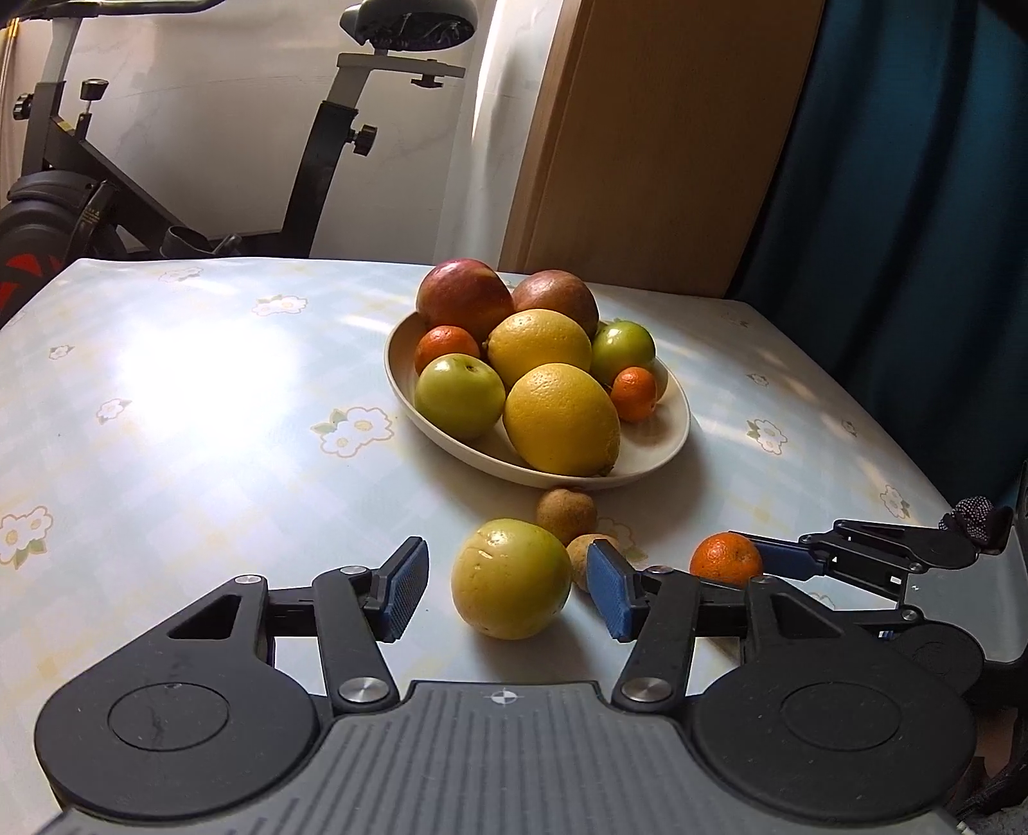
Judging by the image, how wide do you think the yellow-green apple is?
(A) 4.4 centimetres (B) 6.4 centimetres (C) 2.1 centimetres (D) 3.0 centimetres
A
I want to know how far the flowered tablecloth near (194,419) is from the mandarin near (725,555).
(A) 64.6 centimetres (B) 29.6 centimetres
B
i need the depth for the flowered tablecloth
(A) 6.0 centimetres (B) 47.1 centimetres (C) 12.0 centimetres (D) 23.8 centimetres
D
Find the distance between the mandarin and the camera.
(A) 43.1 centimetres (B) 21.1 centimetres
B
